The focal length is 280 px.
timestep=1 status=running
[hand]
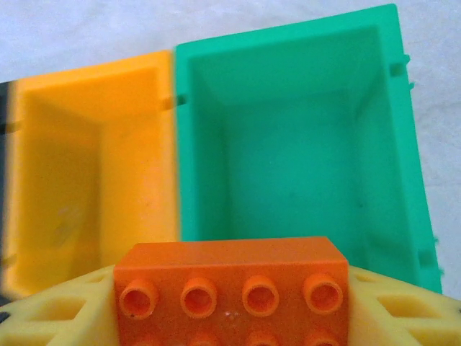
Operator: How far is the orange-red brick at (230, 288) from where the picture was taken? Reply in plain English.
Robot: The depth at the orange-red brick at (230, 288) is 7.1 cm.
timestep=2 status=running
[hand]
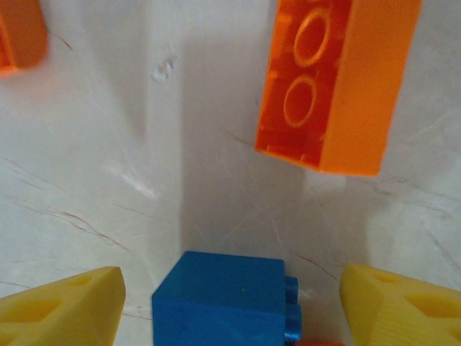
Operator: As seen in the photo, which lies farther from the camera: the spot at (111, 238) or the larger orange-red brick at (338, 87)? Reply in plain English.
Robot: Of the spot at (111, 238) and the larger orange-red brick at (338, 87), the one farther from the camera is the spot at (111, 238).
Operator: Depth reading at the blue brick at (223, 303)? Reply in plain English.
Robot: By my estimate, the blue brick at (223, 303) is 7.8 cm from the camera.
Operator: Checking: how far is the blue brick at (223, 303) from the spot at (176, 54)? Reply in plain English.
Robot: The segment joining the blue brick at (223, 303) and the spot at (176, 54) has a length of 8.3 cm.
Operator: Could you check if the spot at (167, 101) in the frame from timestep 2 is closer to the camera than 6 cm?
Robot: No.
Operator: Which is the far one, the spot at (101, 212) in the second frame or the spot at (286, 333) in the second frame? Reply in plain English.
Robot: Looking at the spot at (101, 212) in the second frame and the spot at (286, 333) in the second frame, the one further back is the spot at (101, 212) in the second frame.
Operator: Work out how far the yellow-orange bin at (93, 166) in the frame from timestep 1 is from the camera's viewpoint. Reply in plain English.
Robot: From where the picture was taken, the yellow-orange bin at (93, 166) in the frame from timestep 1 is about 25.1 cm away.
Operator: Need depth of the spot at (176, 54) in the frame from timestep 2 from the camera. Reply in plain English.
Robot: By my estimate, the spot at (176, 54) in the frame from timestep 2 is 9.9 cm from the camera.
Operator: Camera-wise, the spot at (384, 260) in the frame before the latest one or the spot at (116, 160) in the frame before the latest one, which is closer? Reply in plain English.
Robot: Of the spot at (384, 260) in the frame before the latest one and the spot at (116, 160) in the frame before the latest one, the one in front from the camera's view is the spot at (384, 260) in the frame before the latest one.
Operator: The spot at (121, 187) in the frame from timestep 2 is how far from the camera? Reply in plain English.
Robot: Looking through the camera, the spot at (121, 187) in the frame from timestep 2 is about 11.1 cm away.
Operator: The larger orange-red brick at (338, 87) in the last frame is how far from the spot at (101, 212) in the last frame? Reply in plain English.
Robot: A straight line from the spot at (101, 212) in the last frame to the larger orange-red brick at (338, 87) in the last frame would be 9.9 cm long.
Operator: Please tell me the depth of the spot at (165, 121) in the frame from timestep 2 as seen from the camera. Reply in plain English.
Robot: The estimated depth of the spot at (165, 121) in the frame from timestep 2 from the camera is 10.4 cm.
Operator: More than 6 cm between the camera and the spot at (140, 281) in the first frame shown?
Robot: Yes.
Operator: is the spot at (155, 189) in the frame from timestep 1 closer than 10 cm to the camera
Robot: No.
